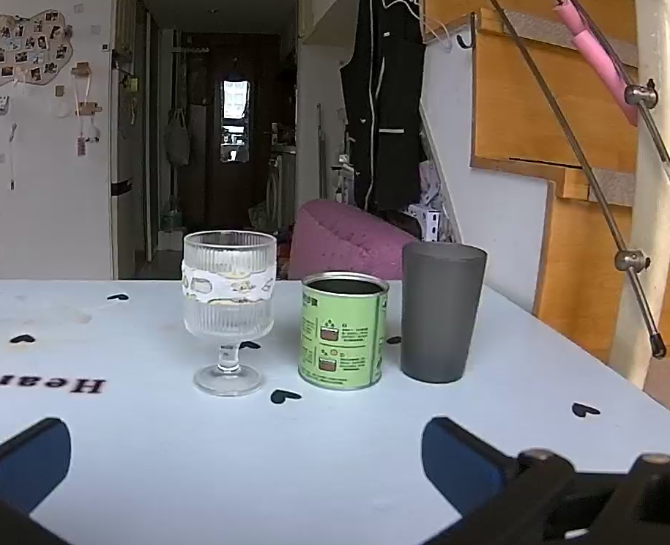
<question>Which of these two is further from the camera: the ribbed goblet at pixel [229, 308], the stair railing at pixel [648, 70]?</question>
<answer>the stair railing</answer>
<question>Please tell me the depth of the green tin at pixel [343, 330] as seen from the camera.</question>
<answer>43.1 cm</answer>
<question>From this vantage point, how far off is the pink chair at pixel [341, 239]?</question>
<answer>113.4 cm</answer>
<question>Tell me how far it is between the grey cup at pixel [441, 311] and the pale blue table at pixel [165, 438].</question>
<answer>24.0 cm</answer>
